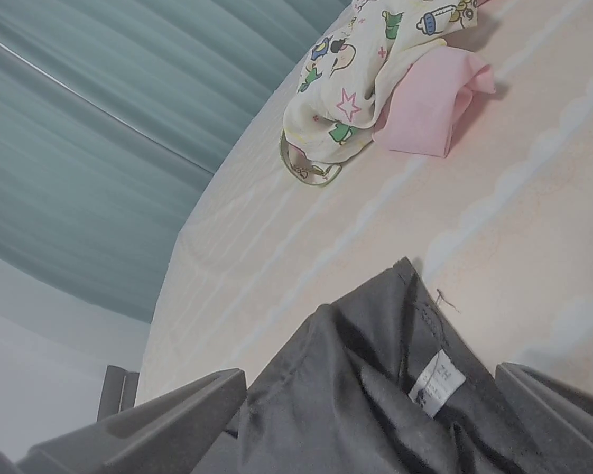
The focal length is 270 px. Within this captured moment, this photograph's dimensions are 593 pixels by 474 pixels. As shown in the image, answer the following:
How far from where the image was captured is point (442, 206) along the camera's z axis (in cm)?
15.5

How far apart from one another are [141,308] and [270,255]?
2.499 metres

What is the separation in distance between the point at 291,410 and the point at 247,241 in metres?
0.308

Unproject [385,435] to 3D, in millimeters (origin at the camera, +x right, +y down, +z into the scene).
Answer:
(36, 92, 105)

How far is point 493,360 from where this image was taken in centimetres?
9.5

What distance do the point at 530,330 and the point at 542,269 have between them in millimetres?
29

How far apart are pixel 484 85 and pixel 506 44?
3.26 inches

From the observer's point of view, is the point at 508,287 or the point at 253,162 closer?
the point at 508,287

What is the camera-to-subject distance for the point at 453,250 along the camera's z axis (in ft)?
0.448

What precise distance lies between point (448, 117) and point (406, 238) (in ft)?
0.285

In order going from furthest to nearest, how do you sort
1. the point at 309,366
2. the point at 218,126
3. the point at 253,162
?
the point at 218,126 → the point at 253,162 → the point at 309,366

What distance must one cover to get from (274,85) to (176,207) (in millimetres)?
984

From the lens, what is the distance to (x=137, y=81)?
1.303 m

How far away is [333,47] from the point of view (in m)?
0.215

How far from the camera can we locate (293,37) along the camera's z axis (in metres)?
1.254

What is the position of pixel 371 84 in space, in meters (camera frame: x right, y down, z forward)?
(0.056, -0.124, 0.199)

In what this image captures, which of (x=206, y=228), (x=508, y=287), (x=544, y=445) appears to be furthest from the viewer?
(x=206, y=228)

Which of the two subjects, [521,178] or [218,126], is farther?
[218,126]

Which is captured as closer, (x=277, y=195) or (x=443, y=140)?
(x=443, y=140)

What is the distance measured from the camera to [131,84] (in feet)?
4.296

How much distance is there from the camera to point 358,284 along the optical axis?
0.190 metres

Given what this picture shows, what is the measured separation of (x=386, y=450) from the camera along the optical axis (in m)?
0.098

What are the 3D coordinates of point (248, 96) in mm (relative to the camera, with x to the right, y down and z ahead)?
(-288, -754, 1425)
